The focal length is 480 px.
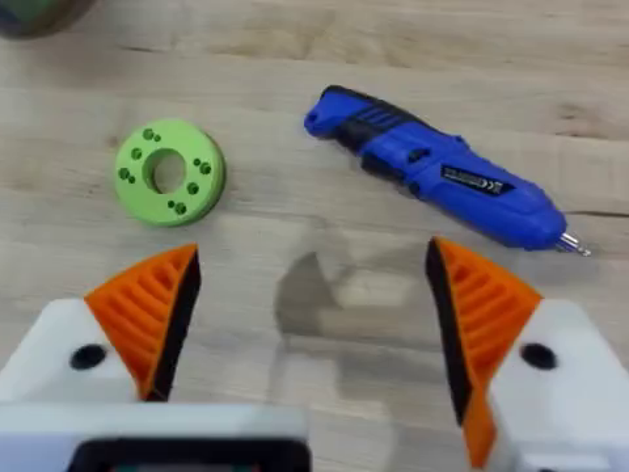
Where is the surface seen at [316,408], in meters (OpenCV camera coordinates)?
(0.001, 0.136, 0.381)

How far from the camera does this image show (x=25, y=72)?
42.5 centimetres

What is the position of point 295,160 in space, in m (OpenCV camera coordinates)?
(-0.016, -0.063, 0.396)

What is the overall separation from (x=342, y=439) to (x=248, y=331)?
0.369ft

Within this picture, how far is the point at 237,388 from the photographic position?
0.388 metres

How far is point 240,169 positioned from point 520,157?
22.5cm

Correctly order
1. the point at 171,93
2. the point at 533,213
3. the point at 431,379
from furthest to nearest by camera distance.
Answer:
1. the point at 171,93
2. the point at 431,379
3. the point at 533,213

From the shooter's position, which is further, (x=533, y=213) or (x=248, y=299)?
(x=248, y=299)

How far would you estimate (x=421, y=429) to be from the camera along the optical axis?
0.373 metres

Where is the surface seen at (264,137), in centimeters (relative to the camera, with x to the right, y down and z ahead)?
(-4.3, -8.3, 40.0)

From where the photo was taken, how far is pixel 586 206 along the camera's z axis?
374 millimetres

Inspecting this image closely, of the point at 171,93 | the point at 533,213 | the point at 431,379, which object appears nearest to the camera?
the point at 533,213

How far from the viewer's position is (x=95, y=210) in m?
0.409

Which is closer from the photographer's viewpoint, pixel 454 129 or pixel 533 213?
pixel 533 213

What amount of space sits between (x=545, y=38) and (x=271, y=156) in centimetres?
23.8

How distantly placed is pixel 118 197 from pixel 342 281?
0.672ft

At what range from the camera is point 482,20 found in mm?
391

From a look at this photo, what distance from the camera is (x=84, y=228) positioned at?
0.409m

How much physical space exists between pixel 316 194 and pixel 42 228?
24.2 centimetres

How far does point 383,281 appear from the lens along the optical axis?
383mm

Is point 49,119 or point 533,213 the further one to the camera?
point 49,119

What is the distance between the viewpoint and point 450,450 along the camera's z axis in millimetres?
370

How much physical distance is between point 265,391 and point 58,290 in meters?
0.199
